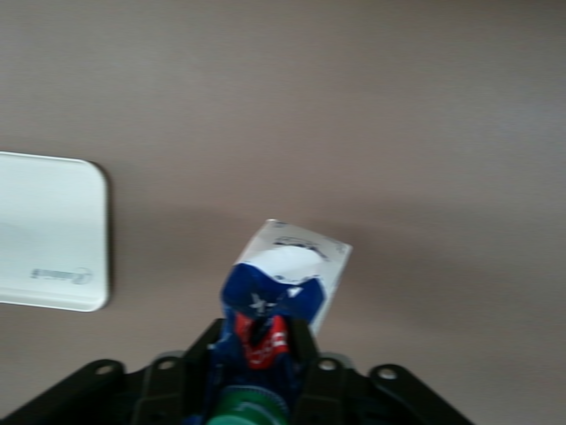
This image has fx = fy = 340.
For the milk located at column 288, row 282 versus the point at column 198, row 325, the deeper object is the point at column 198, row 325.
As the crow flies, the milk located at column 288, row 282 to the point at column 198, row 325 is 37.7 cm.
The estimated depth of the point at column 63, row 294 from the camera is 49.6 cm.
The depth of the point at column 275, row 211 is 45.9 cm.
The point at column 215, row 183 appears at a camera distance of 45.4 cm.
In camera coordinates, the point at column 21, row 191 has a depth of 46.5 cm.
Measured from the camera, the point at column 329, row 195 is 45.1 cm away.
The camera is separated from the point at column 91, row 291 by 49.3 cm.
